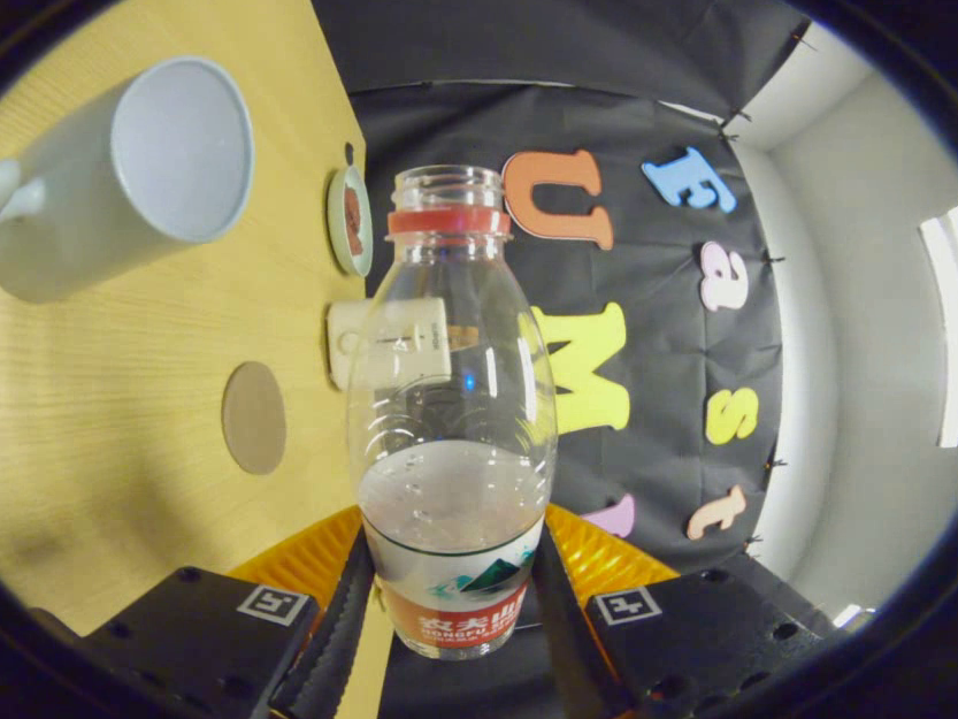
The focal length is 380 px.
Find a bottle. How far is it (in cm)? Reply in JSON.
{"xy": [454, 438], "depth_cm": 8.9}
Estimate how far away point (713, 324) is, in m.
0.94
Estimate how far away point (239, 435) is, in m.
0.26
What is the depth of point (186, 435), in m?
0.20
